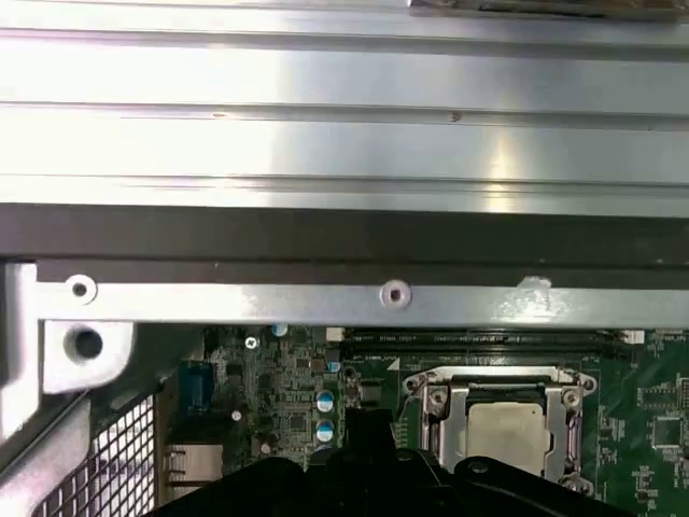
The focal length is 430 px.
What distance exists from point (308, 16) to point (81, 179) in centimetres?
15.8

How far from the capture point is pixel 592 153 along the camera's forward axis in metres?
0.25

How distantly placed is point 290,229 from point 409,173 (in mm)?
196

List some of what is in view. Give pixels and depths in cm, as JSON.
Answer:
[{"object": "cpu cover", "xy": [436, 404], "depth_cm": 21.6}]

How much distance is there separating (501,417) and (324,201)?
0.15 metres

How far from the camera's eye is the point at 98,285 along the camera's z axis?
68 millimetres

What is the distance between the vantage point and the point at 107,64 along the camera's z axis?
0.23m

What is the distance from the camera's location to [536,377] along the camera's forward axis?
22.0cm

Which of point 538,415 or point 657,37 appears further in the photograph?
point 657,37

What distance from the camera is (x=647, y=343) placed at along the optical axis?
0.735ft

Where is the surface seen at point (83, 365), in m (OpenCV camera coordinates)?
(-0.043, 0.017, 0.070)

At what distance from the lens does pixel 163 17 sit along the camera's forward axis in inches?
9.21

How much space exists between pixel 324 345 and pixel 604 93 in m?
0.22

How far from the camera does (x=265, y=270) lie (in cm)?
6.8

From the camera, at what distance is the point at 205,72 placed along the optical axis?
0.24 m

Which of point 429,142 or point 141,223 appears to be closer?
point 141,223

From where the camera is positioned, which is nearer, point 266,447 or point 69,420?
point 69,420

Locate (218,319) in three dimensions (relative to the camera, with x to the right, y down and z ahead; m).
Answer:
(-0.020, 0.009, 0.069)
